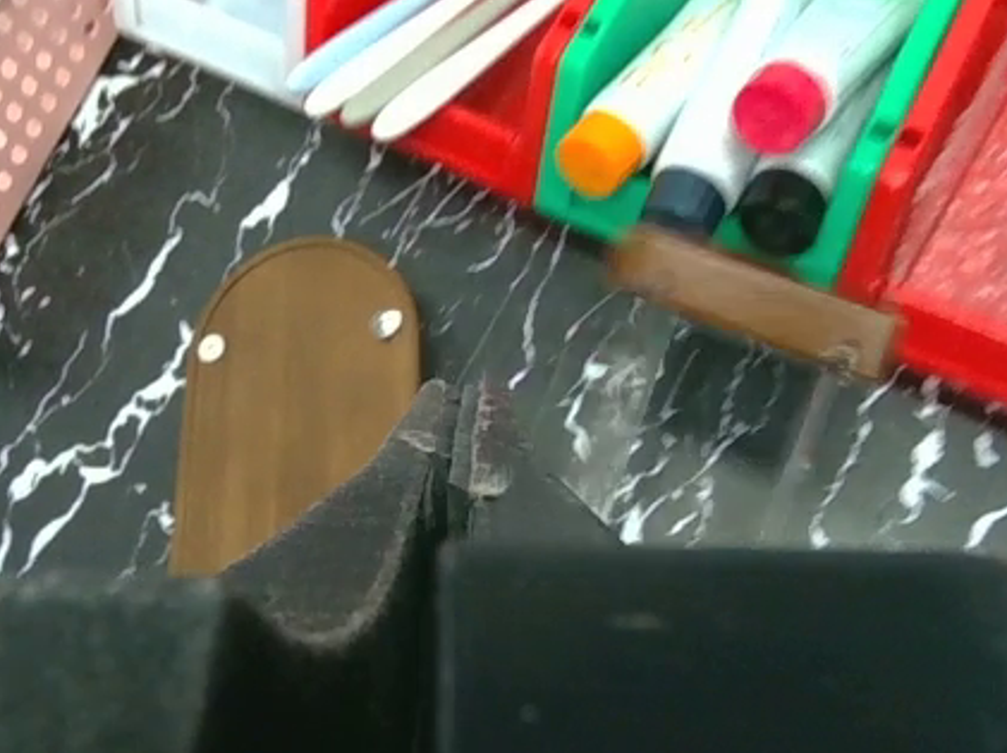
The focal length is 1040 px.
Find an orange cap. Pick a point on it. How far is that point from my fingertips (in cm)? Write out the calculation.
Where the fingertips would meet: pixel (458, 406), depth ≈ 14.9 cm
Orange cap: pixel (599, 154), depth ≈ 37.3 cm
Forward = object depth - fingertip depth = 37.3 - 14.9 = 22.4 cm
Right of the fingertips ≈ 3.8 cm
Down from the fingertips ≈ -6.4 cm
Distance = √(forward² + right² + down²) = √(22.4² + 3.8² + (-6.4)²) = 23.6 cm
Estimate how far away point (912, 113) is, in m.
0.344
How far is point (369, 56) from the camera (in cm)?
43.4
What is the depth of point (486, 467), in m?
0.105
